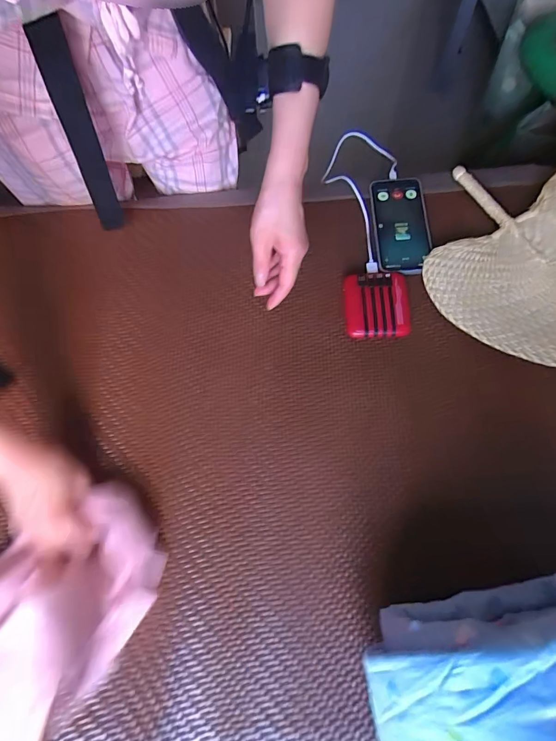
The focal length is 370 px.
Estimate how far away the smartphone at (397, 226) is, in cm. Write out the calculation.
Opposite edges: (396, 178), (406, 275)
Real size across the view ~ 14.2 cm
Apparent size = sqrt((406 - 396)**2 + (275 - 178)**2) = 98 px
Distance from the camera = focal length * real size / apparent size = 370 * 14.2 / 98 = 53.6 cm
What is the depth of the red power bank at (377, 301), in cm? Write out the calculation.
Opposite edges: (344, 305), (409, 305)
Real size across the view ~ 9.0 cm
Apparent size = 409 - 344 = 65 px
Distance from the camera = focal length * real size / apparent size = 370 * 9.0 / 65 = 51.2 cm
